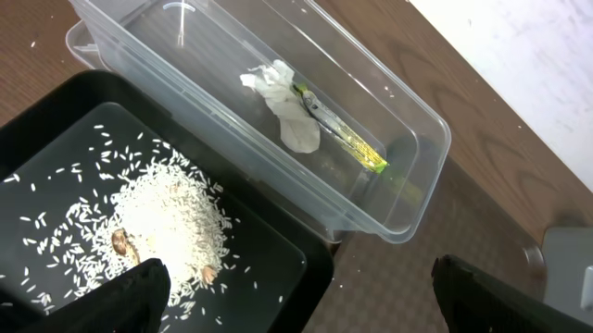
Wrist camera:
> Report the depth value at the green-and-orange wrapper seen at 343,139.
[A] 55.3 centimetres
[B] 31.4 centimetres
B
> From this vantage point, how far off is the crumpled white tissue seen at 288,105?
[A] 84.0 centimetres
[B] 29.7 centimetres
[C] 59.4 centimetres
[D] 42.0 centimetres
B
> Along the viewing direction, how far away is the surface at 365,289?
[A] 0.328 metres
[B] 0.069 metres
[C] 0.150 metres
A
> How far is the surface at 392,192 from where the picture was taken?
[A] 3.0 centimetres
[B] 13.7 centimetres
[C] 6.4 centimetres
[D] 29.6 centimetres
D
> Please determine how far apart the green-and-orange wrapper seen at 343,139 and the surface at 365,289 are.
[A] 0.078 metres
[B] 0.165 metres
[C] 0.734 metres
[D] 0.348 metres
B
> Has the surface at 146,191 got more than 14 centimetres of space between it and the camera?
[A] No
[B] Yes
B
